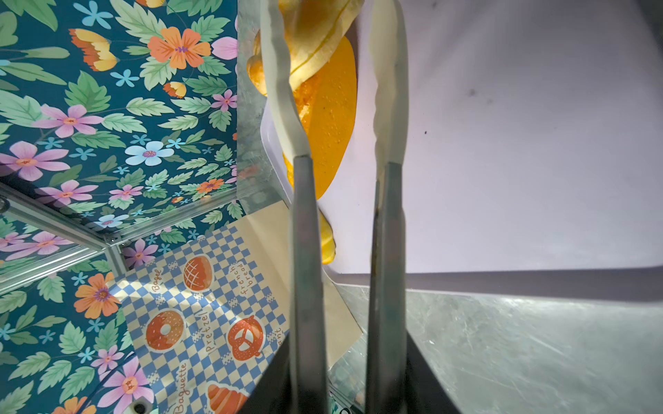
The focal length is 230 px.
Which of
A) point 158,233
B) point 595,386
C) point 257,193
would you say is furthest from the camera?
point 158,233

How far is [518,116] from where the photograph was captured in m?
0.120

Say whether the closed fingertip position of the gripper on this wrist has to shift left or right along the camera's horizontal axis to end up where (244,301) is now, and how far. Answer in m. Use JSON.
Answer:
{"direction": "left", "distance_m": 0.153}

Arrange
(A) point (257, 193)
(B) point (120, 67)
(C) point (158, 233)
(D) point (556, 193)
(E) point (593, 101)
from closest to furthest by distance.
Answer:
(E) point (593, 101), (D) point (556, 193), (B) point (120, 67), (A) point (257, 193), (C) point (158, 233)

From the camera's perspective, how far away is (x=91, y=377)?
2.064ft

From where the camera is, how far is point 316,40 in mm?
126

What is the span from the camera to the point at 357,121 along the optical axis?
21.6 centimetres

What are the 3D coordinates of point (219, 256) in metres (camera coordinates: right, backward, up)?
(-0.204, -0.372, -0.084)

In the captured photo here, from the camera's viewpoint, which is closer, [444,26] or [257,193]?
[444,26]

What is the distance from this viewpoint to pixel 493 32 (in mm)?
115

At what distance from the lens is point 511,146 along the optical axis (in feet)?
0.416

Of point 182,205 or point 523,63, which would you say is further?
point 182,205

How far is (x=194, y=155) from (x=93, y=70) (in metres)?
0.286

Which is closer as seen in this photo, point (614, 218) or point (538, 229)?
point (614, 218)

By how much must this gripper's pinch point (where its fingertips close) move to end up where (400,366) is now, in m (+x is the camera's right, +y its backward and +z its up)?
(0.015, 0.035, 0.010)

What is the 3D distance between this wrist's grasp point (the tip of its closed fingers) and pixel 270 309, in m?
0.311

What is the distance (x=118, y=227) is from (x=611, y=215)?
1017mm

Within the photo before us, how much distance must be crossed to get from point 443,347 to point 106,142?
648mm

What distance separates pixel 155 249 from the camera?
2.543ft

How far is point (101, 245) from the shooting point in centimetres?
67.2

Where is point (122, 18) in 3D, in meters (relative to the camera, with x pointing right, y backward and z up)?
(-0.295, -0.303, 0.222)

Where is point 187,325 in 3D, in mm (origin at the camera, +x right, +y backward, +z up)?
(-225, -325, -166)

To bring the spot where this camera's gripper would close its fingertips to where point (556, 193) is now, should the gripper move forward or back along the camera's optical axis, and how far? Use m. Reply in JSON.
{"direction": "forward", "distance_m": 0.025}

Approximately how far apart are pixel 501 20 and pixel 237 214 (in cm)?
96.0

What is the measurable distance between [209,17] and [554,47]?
43.7 centimetres

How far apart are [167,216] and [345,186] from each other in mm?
814

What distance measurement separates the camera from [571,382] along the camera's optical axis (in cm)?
15.3
